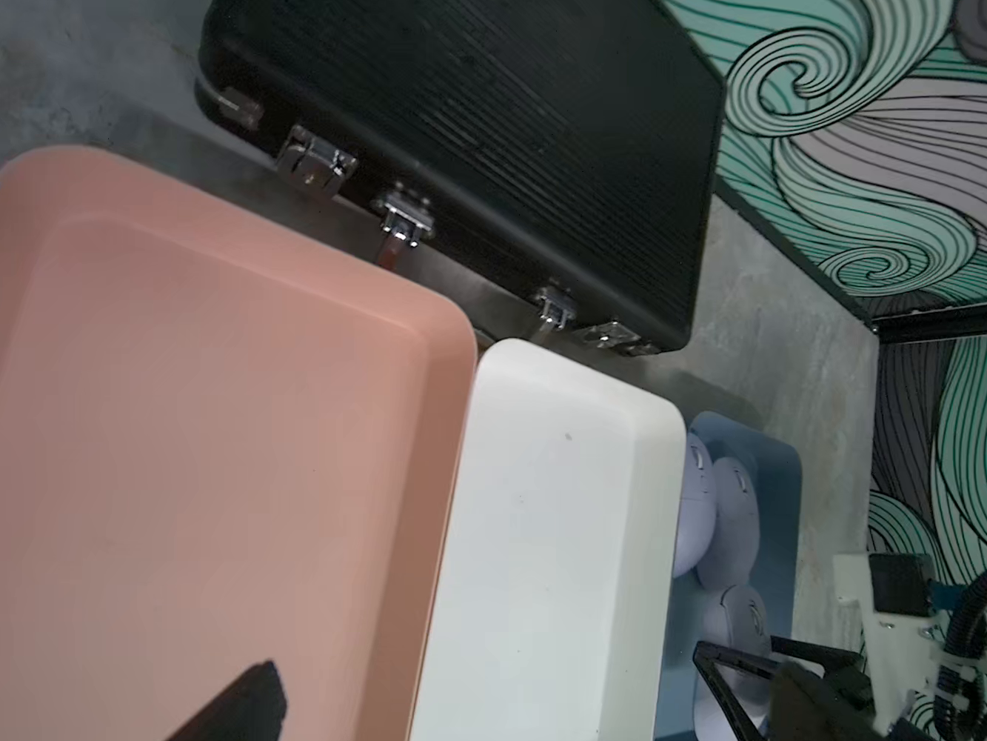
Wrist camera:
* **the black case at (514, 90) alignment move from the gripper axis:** Left by 0.4 cm; up by 10.5 cm
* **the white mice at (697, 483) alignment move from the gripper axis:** Right by 13.6 cm; down by 14.3 cm
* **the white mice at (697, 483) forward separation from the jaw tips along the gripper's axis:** 25.6 cm
